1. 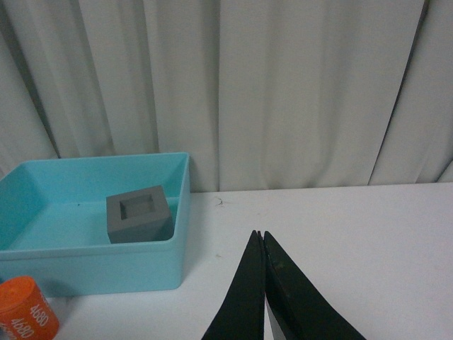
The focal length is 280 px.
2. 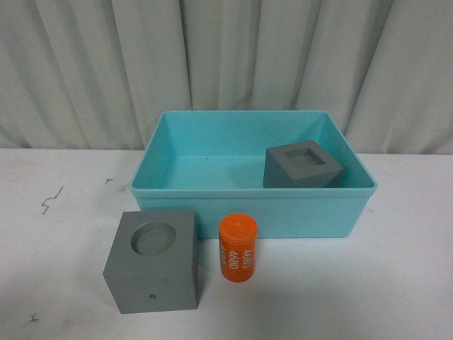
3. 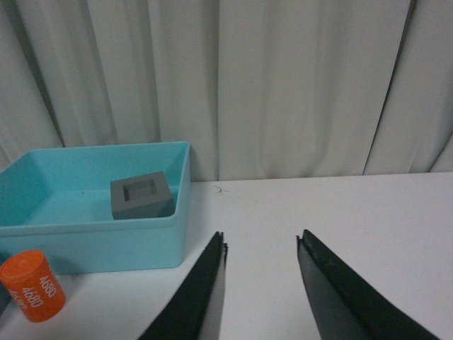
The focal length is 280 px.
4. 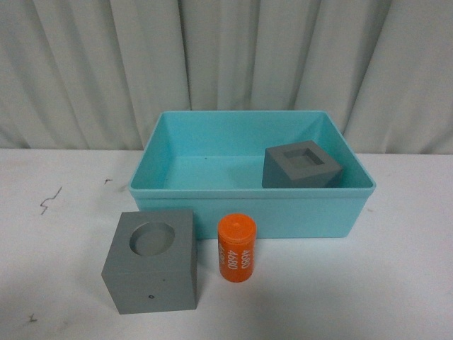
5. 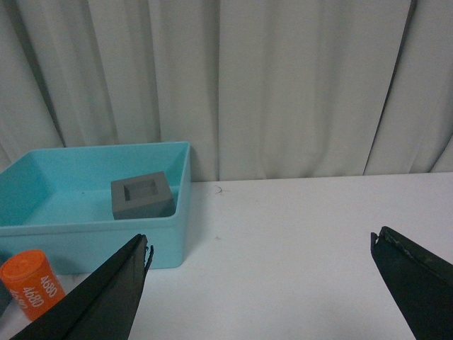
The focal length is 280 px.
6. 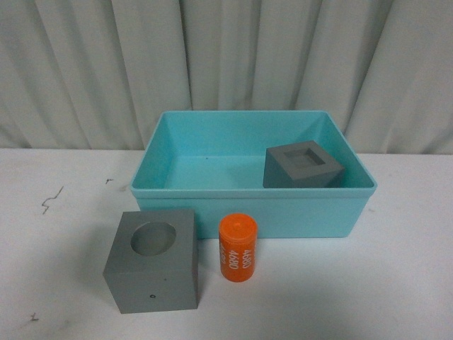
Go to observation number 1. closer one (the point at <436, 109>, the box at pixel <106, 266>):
box at pixel <106, 266>
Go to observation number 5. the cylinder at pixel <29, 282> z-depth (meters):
0.32
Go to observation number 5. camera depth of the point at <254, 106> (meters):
0.51
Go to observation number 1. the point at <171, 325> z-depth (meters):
0.36
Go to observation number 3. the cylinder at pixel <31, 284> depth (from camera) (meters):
0.32
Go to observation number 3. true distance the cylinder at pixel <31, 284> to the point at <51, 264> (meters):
0.08
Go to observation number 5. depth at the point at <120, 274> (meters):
0.08
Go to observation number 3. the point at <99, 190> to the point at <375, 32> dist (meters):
0.59
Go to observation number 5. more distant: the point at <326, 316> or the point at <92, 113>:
point at <92, 113>
